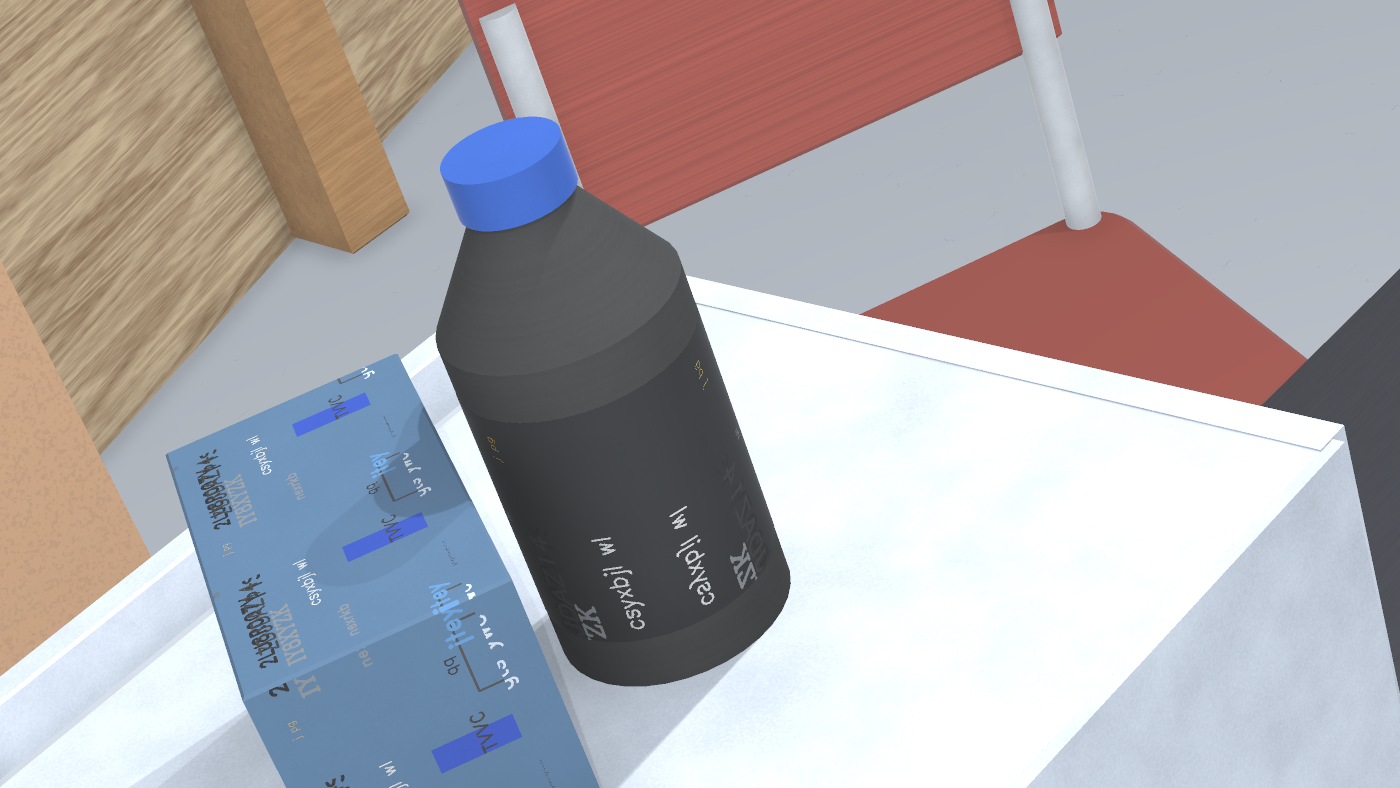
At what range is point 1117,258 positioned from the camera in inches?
82.23

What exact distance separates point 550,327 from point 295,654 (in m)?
0.097

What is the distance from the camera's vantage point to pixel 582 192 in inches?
25.63

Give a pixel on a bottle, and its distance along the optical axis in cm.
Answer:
(602, 418), 64.6 cm

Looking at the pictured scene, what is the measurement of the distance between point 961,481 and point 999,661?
0.254ft

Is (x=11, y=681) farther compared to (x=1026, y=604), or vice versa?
(x=11, y=681)

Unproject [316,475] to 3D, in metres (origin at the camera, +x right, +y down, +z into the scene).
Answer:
(-0.093, 0.020, 0.665)

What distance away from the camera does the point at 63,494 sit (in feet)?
6.014

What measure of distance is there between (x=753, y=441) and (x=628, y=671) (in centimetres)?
10.3

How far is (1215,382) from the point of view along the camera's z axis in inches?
75.47

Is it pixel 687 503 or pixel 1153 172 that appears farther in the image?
pixel 1153 172

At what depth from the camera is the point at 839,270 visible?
3121 millimetres

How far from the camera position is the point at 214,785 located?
27.96 inches

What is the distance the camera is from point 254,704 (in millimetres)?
598

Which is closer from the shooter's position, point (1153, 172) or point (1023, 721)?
point (1023, 721)

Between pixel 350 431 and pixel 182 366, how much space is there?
9.125 feet

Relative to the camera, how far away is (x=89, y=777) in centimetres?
73.0

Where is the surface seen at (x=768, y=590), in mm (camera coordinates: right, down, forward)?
(17, 50, 694)
